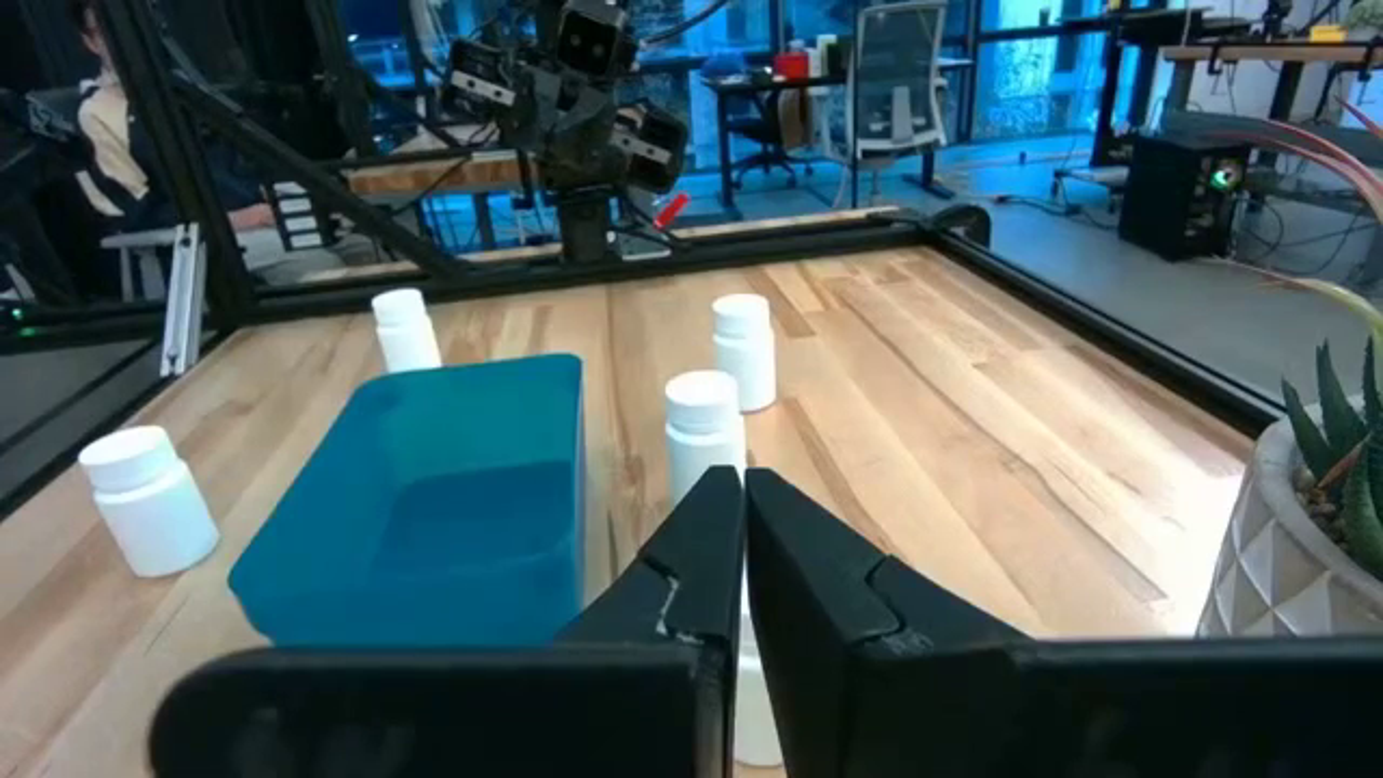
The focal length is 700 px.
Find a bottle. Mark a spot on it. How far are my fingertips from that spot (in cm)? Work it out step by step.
Where the fingertips would meet: pixel (755, 505), depth: about 10.9 cm
Bottle: pixel (405, 333), depth: about 51.7 cm
Ahead = object depth - fingertip depth = 51.7 - 10.9 = 40.8 cm
Right of the fingertips: about -21.9 cm
Down from the fingertips: about -5.7 cm
Distance = sqrt(ahead^2 + right^2 + down^2) = sqrt(40.8^2 + (-21.9)^2 + (-5.7)^2) = 46.7 cm
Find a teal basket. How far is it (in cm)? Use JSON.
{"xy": [415, 552], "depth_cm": 35.8}
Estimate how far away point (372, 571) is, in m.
0.347
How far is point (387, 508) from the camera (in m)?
0.388
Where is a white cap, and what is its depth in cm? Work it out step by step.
Location: (703, 390)
Edge pixels: (666, 401), (737, 401)
Size in pixels = 737 - 666 = 71 px
Actual size: about 3.5 cm
Distance = focal length * actual size / size in pixels = 700 * 3.5 / 71 = 34.5 cm
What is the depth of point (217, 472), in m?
0.448
